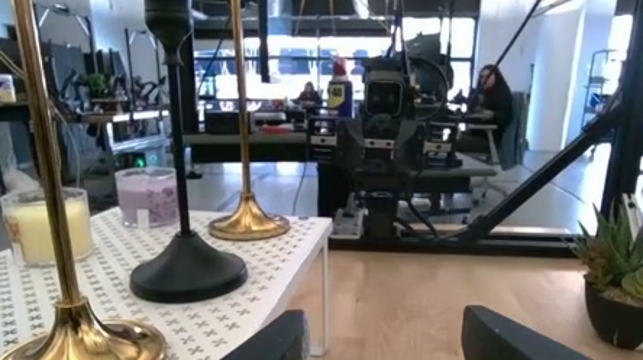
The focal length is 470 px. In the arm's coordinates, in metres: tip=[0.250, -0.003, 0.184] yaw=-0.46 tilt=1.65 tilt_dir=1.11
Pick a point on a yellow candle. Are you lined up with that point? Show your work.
Yellow candle: pixel (25, 216)
Going straight down, the gripper lands: below the image
Offset right in the image ≈ -0.210 m
Offset up in the image ≈ 0.189 m
Image right, in the arm's axes = (cos(yaw), sin(yaw)) = (cos(-0.46), sin(-0.46)) = (0.896, -0.444)
Image up, in the arm's axes = (-sin(yaw), cos(yaw)) = (0.444, 0.896)
Move = offset right × image right + offset up × image up = -0.210 × (0.896, -0.444) + 0.189 × (0.444, 0.896) = (-0.104, 0.263) m
Goal = tip + move = (0.250, -0.003) + (-0.104, 0.263) = (0.146, 0.260) m
Distance to move = √((-0.104)² + 0.263²) = 0.283 m
Lined up (within 0.02 m)? 0.283 ≥ 0.02, so no
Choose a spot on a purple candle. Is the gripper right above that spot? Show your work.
Purple candle: pixel (148, 201)
Going straight down, the gripper lands: below the image
Offset right in the image ≈ -0.168 m
Offset up in the image ≈ 0.283 m
Image right, in the arm's axes = (cos(yaw), sin(yaw)) = (cos(-0.46), sin(-0.46)) = (0.896, -0.444)
Image up, in the arm's axes = (-sin(yaw), cos(yaw)) = (0.444, 0.896)
Move = offset right × image right + offset up × image up = -0.168 × (0.896, -0.444) + 0.283 × (0.444, 0.896) = (-0.025, 0.328) m
Goal = tip + move = (0.250, -0.003) + (-0.025, 0.328) = (0.225, 0.325) m
Distance to move = √((-0.025)² + 0.328²) = 0.329 m
Lined up (within 0.02 m)? 0.329 ≥ 0.02, so no
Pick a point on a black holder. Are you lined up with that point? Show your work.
Black holder: pixel (193, 273)
Going straight down, the gripper lands: below the image
Offset right in the image ≈ -0.092 m
Offset up in the image ≈ 0.151 m
Image right, in the arm's axes = (cos(yaw), sin(yaw)) = (cos(-0.46), sin(-0.46)) = (0.896, -0.444)
Image up, in the arm's axes = (-sin(yaw), cos(yaw)) = (0.444, 0.896)
Move = offset right × image right + offset up × image up = -0.092 × (0.896, -0.444) + 0.151 × (0.444, 0.896) = (-0.015, 0.176) m
Goal = tip + move = (0.250, -0.003) + (-0.015, 0.176) = (0.235, 0.173) m
Distance to move = √((-0.015)² + 0.176²) = 0.177 m
Lined up (within 0.02 m)? 0.177 ≥ 0.02, so no
